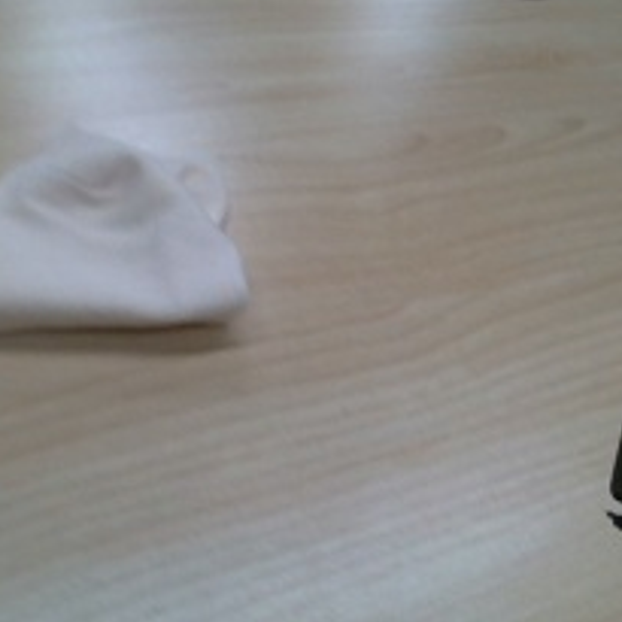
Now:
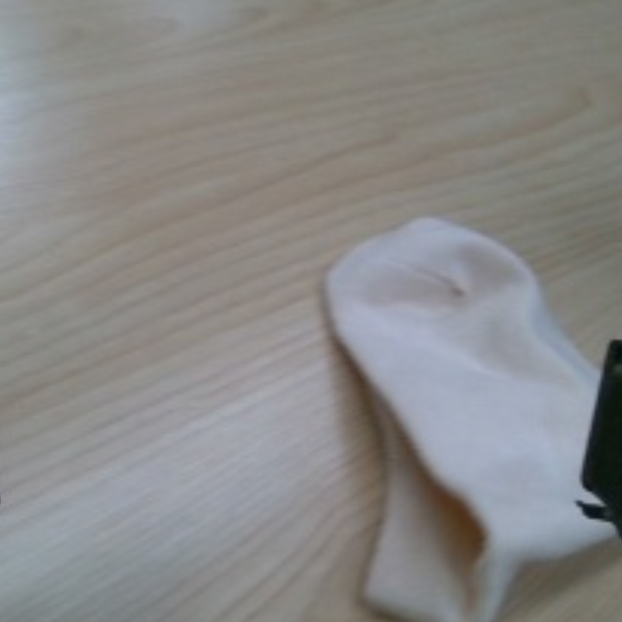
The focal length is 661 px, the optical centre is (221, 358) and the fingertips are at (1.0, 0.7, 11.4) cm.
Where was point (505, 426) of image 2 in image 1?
out of view
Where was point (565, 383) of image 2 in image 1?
out of view
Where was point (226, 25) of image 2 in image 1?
[548, 134]
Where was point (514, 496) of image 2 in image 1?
out of view
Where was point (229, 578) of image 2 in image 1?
out of view
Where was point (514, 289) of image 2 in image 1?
out of view
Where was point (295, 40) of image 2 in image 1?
[615, 149]
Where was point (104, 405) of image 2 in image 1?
[500, 460]
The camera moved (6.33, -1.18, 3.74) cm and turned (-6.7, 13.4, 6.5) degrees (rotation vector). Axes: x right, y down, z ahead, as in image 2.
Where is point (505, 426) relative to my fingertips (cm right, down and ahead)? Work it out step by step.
Match in image 1: out of view, so can't triangulate
Depth by eye ≈ 17.4 cm
Right of the camera = (x - centre x) · depth / focal length = (505 - 221) · 17.4 / 661 = 7.5 cm
Down from the camera = (y - centre y) · depth / focal length = (426 - 358) · 17.4 / 661 = 1.8 cm
From the fingertips = (right, down, depth) - fingertips = (7.5, 1.8, 17.4) - (1.0, 0.7, 11.4) = (6.5, 1.1, 6.0) cm
Between the fingers? no
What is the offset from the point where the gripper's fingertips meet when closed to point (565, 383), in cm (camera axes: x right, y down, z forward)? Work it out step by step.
Match in image 1: out of view, so can't triangulate
Depth by eye ≈ 18.5 cm
Right of the camera = (x - centre x) · depth / focal length = (565 - 221) · 18.5 / 661 = 9.6 cm
Down from the camera = (y - centre y) · depth / focal length = (383 - 358) · 18.5 / 661 = 0.7 cm
From the fingertips = (right, down, depth) - fingertips = (9.6, 0.7, 18.5) - (1.0, 0.7, 11.4) = (8.6, 0.0, 7.1) cm
Between the fingers? no
